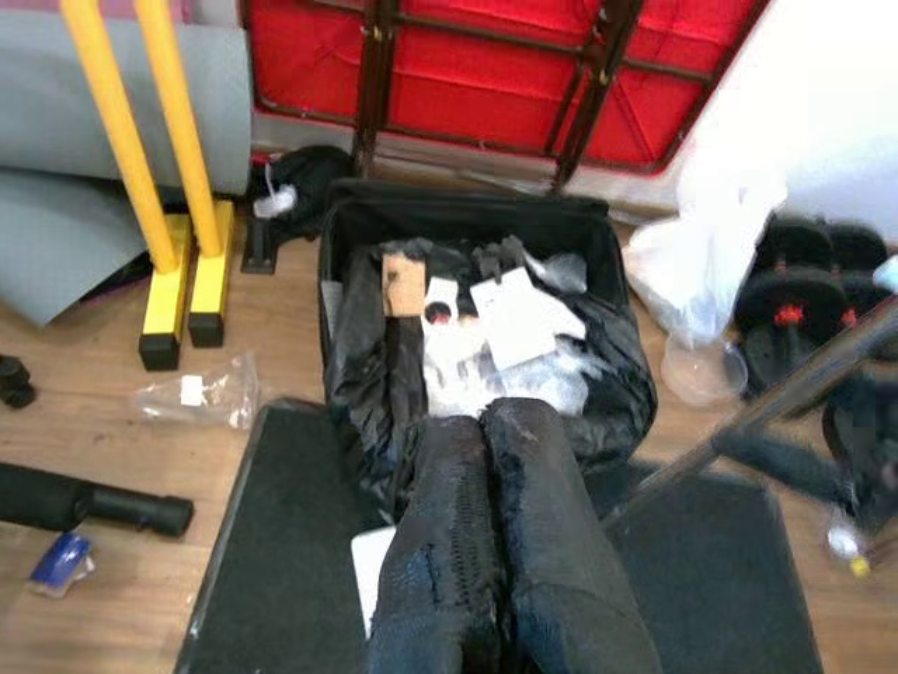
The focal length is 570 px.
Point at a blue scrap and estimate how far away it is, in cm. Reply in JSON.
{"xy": [55, 558], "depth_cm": 75.0}
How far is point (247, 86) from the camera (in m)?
0.884
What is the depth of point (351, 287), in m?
0.801
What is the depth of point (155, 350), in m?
0.908
